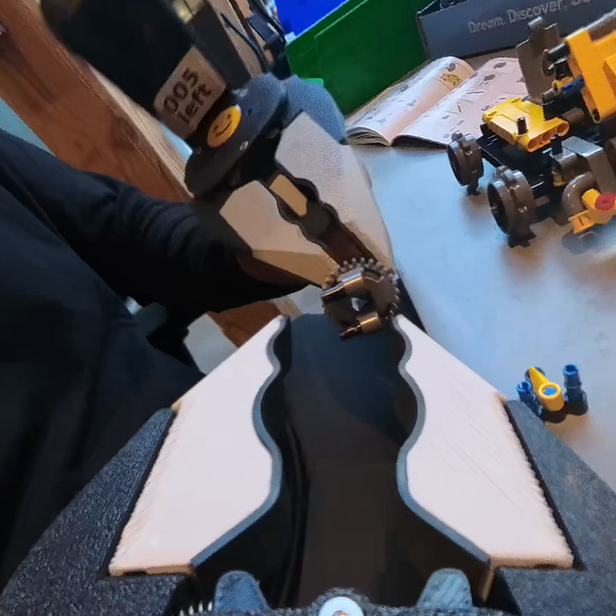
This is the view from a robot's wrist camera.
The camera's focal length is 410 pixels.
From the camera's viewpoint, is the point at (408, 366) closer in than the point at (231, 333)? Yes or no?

Yes.

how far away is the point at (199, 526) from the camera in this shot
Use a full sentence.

Looking through the camera, the point at (199, 526) is about 65 mm away.

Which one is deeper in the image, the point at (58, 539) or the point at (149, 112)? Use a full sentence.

Depth comparison of the point at (149, 112) and the point at (58, 539): the farther is the point at (149, 112).

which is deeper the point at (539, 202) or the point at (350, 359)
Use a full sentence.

Of the two, the point at (539, 202) and the point at (350, 359), the farther is the point at (350, 359).

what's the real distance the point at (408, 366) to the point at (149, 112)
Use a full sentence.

In the real scene, the point at (408, 366) and the point at (149, 112) are separated by 201 mm, point to point.

